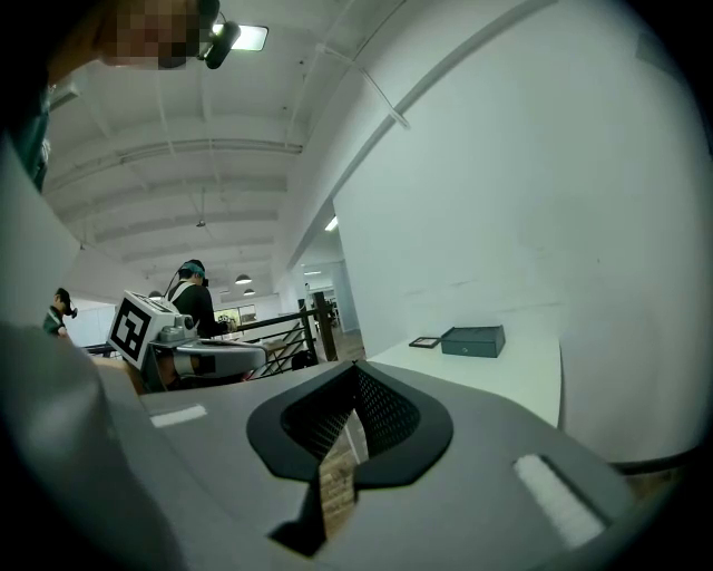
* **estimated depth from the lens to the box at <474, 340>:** 555 mm.
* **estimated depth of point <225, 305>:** 4288 mm.
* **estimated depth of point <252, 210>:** 3508 mm.
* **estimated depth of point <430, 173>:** 727 mm.
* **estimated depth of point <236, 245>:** 4135 mm.
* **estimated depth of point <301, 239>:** 2499 mm.
